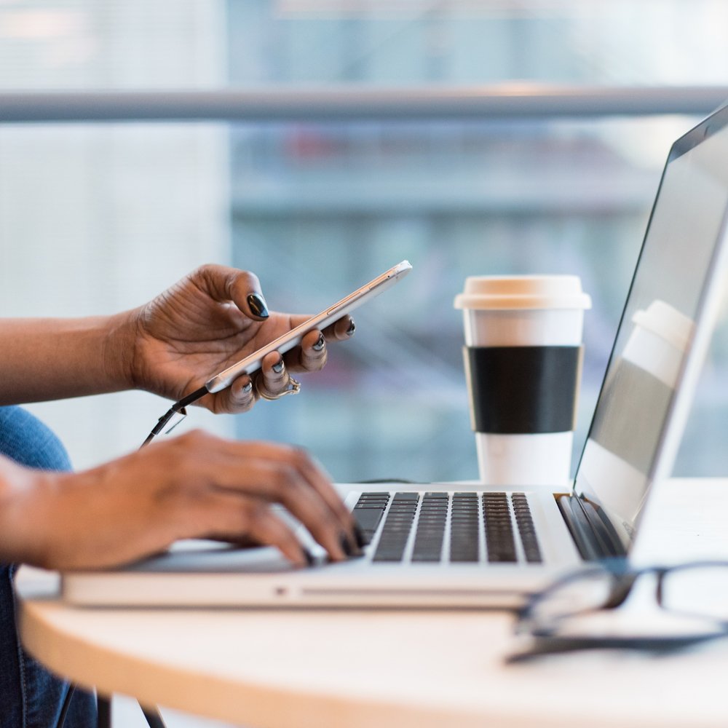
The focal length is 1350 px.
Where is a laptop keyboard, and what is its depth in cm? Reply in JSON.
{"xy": [449, 527], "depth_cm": 70.3}
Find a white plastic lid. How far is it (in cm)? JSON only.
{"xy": [523, 293], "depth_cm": 92.5}
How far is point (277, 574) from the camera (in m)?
0.625
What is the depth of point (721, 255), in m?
0.635
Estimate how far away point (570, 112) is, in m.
1.081
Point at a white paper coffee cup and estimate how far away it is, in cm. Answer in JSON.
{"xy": [523, 374], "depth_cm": 93.2}
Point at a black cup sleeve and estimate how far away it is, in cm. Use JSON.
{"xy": [523, 387], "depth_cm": 93.4}
